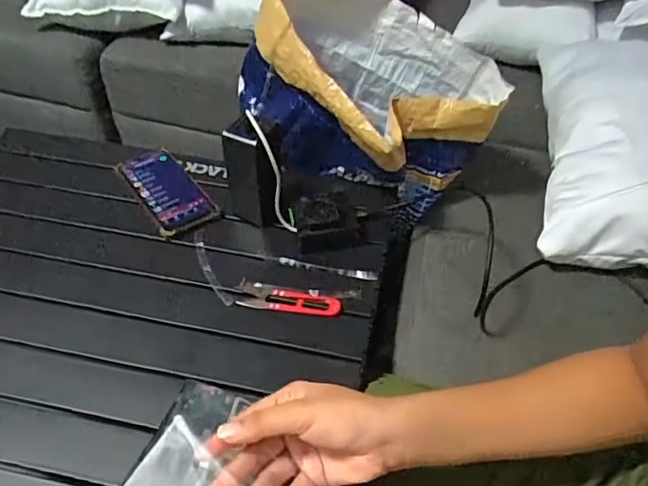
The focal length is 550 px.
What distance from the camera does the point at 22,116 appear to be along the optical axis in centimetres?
129.2

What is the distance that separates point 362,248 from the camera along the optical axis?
691mm

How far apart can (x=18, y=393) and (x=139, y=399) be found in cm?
11.8

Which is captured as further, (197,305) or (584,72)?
(584,72)

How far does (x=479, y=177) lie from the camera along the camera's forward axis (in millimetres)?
851

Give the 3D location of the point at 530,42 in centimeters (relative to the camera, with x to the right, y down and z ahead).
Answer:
(40.4, -39.1, 106.9)

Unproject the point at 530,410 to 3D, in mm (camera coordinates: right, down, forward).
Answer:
(146, 118, 379)

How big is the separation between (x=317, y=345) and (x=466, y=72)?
0.436m

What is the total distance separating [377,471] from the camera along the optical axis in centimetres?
36.2

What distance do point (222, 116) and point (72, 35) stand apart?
36.6cm

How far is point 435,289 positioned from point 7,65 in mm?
1125

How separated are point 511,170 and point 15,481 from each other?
755 mm

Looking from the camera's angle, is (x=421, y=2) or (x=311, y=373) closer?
(x=311, y=373)

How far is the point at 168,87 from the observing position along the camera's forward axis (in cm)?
112.2

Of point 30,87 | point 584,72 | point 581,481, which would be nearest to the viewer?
point 581,481

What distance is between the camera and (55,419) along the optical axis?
51.8cm

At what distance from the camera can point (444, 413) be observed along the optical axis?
0.369 m

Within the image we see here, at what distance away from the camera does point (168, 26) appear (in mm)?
1109

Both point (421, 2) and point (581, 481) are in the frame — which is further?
point (421, 2)

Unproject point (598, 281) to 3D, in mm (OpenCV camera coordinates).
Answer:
(351, 49, 690)

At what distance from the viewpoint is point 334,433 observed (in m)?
0.351

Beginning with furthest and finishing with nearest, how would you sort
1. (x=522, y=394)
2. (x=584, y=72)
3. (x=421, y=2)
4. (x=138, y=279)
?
1. (x=421, y=2)
2. (x=584, y=72)
3. (x=138, y=279)
4. (x=522, y=394)

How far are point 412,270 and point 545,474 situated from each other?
1.074ft
